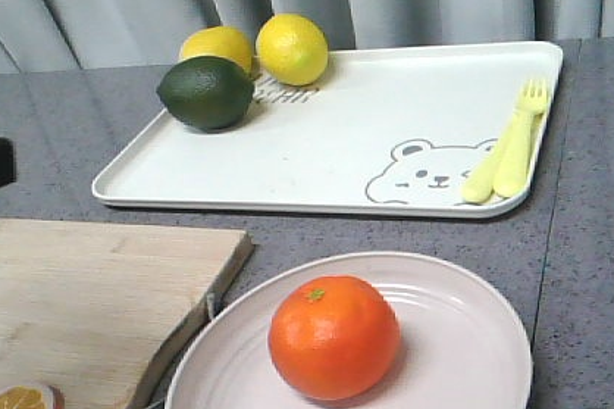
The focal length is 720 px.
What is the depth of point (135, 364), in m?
0.437
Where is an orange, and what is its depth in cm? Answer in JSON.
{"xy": [334, 336], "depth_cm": 36.9}
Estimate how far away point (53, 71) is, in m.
0.904
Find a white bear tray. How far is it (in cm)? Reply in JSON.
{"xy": [387, 137], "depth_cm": 61.5}
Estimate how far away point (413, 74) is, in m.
0.697
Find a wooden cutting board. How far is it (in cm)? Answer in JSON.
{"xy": [85, 309], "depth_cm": 49.0}
